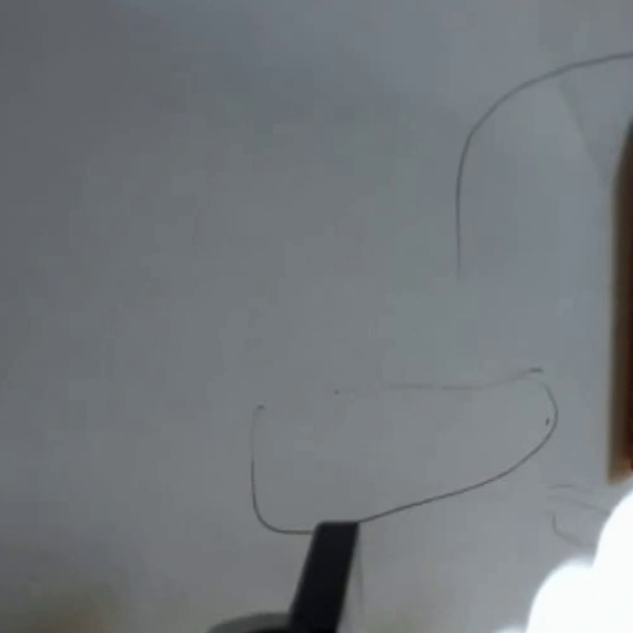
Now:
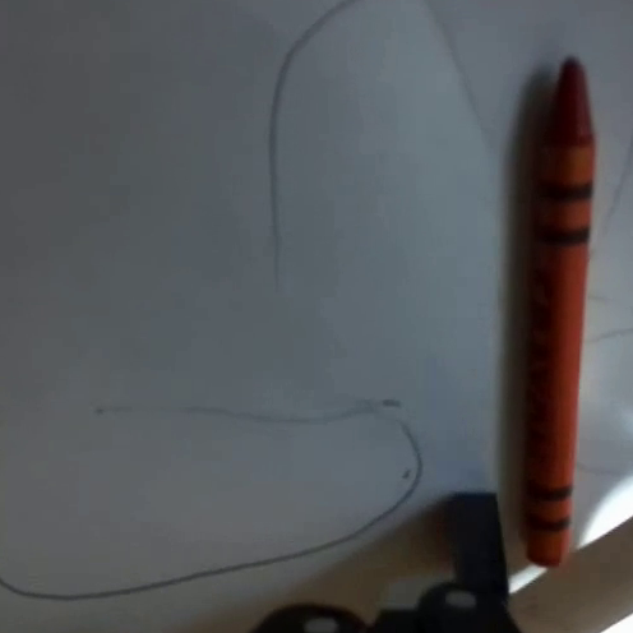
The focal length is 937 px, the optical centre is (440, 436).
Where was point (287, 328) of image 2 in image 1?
[466, 321]
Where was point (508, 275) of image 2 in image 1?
[618, 269]
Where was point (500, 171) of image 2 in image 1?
[612, 197]
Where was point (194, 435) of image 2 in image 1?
[401, 404]
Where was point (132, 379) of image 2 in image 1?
[360, 367]
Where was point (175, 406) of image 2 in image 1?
[388, 384]
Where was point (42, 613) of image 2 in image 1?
[292, 544]
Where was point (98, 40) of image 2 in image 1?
[347, 136]
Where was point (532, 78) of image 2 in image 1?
out of view
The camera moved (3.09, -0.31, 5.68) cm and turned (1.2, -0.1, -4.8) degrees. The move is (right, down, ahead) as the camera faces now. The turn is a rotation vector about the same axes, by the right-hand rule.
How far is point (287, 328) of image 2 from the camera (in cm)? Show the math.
Match in image 1: (466, 321)
Lens distortion: small
With the camera's turn undone = (466, 321) rotated by (-1.2, 0.1, 4.8) degrees = (476, 343)
Disparity in x = 476 - 287 = 189 px
Pixels from centre = 476 - 440 = 36 px
Depth = (focal length · move right - pixels from centre · move ahead) / disparity = (937 · 3.09 - 36 · 5.68) / 189 = (2895.33 - 204.48) / 189 = 2690.85 / 189 = 14.2 cm
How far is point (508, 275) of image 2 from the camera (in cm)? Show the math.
Match in image 1: (618, 269)
Lens distortion: small
With the camera's turn undone = (618, 269) rotated by (-1.2, 0.1, 4.8) degrees = (632, 305)
Disparity in x = 632 - 508 = 124 px
Pixels from centre = 632 - 440 = 192 px
Depth = (focal length · move right - pixels from centre · move ahead) / disparity = (937 · 3.09 - 192 · 5.68) / 124 = (2895.33 - 1090.56) / 124 = 1804.77 / 124 = 14.6 cm
